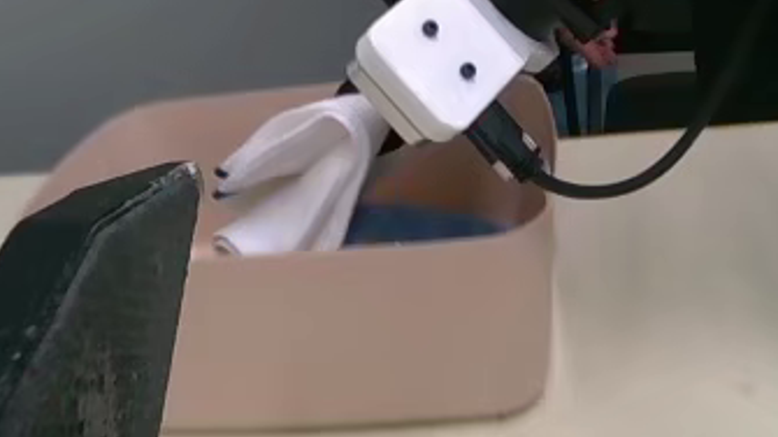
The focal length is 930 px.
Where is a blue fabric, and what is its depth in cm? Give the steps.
Pixel: (377, 224)
Edge pixels: (350, 228), (477, 218)
Size in the image = sqrt((477 - 350)**2 + (228 - 218)**2) = 127 px
Actual size ~ 6.3 cm
Depth = focal length * actual size / size in the image = 930 * 6.3 / 127 = 46.1 cm
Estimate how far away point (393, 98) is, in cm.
33.4
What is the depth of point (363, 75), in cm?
34.0
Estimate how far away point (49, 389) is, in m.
0.063
